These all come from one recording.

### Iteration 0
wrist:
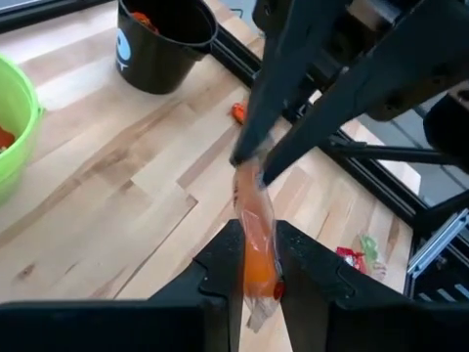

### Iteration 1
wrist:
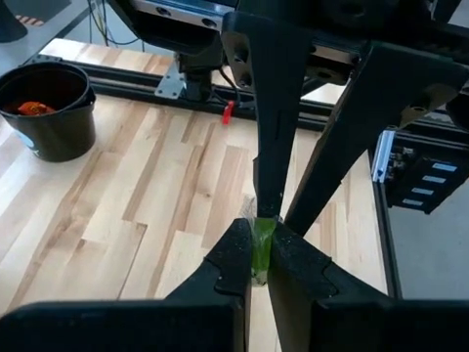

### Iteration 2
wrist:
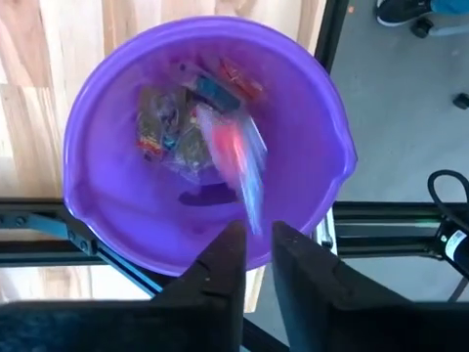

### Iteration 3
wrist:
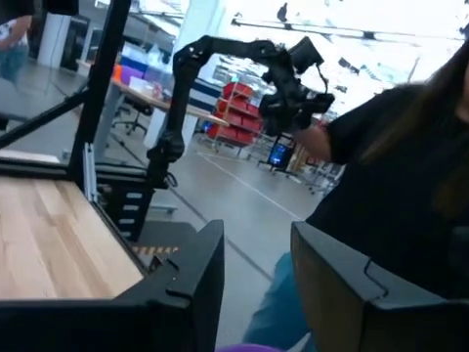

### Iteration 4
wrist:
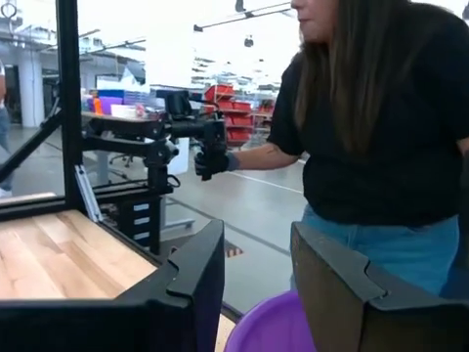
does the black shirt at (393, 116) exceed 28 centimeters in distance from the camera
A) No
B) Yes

B)

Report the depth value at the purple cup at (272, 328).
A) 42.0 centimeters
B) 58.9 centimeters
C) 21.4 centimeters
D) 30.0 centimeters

C)

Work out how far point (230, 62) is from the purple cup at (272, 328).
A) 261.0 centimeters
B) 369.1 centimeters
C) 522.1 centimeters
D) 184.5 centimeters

C)

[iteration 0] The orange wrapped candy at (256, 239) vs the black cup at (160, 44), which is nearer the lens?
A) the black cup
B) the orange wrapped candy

B)

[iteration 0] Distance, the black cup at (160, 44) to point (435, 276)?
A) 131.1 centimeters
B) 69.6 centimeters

B)

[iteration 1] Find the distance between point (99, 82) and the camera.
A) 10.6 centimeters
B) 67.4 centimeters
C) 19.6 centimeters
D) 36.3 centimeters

B)

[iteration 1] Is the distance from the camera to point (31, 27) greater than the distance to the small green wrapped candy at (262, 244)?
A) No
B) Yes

B)

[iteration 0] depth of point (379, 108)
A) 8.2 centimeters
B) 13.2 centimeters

B)

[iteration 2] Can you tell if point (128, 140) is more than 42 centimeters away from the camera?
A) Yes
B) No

B)

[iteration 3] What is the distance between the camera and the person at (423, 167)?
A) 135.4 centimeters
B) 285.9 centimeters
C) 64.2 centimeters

C)

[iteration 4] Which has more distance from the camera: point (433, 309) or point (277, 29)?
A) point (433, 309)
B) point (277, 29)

B)

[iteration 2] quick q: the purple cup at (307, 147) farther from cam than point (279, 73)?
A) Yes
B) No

A)

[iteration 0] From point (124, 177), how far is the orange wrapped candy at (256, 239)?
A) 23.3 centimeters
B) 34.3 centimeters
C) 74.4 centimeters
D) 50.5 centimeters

B)

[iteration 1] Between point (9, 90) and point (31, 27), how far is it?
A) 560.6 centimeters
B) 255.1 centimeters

B)

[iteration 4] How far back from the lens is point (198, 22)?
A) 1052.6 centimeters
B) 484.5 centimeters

B)

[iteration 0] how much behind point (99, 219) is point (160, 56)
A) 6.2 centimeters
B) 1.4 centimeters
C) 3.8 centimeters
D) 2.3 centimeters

A)

